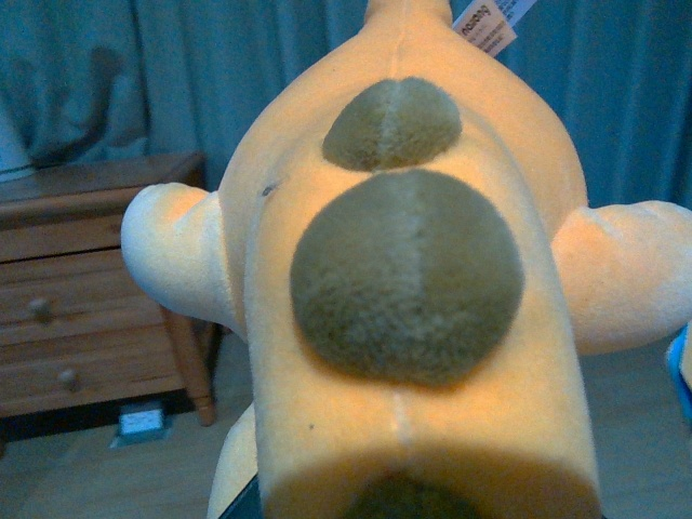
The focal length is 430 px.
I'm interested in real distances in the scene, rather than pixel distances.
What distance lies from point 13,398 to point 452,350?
0.976m

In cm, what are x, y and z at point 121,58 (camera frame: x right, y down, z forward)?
(-45.7, -41.9, 86.9)

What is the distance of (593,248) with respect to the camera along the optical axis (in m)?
0.101

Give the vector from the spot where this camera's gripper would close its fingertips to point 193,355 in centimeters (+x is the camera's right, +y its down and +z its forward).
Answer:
(-28.2, 14.0, 66.8)

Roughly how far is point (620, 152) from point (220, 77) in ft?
2.957

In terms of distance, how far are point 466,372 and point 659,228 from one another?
0.079 metres

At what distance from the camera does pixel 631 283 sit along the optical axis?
0.331ft

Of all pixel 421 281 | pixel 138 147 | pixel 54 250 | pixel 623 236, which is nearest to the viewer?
pixel 421 281

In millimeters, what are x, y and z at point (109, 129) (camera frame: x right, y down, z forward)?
(-511, -293, 923)

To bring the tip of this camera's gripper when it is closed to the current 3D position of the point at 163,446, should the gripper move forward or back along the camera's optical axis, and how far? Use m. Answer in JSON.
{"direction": "forward", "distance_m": 0.685}

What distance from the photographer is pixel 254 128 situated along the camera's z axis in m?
0.109

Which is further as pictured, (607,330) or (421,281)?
(607,330)

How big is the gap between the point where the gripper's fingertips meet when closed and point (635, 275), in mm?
64

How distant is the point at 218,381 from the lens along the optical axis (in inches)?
35.47

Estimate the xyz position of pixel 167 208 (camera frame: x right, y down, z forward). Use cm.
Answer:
(-5.1, -1.6, 12.2)

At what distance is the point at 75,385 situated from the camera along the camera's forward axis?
77.0 cm

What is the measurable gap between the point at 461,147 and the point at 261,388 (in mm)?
46

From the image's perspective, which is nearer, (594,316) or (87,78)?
(594,316)

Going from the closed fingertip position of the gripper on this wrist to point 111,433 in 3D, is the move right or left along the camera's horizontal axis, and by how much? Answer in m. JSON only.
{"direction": "left", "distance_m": 0.460}

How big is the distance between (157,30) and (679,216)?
1010 millimetres

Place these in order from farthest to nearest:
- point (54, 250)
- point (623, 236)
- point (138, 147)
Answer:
point (138, 147)
point (54, 250)
point (623, 236)

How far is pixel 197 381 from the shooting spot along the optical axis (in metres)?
0.793

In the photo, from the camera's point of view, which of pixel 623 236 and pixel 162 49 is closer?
pixel 623 236

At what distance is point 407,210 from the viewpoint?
0.165 feet

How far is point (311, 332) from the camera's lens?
0.051m

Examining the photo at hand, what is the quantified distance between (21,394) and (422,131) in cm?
95.9

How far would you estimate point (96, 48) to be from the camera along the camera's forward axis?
2.806 ft
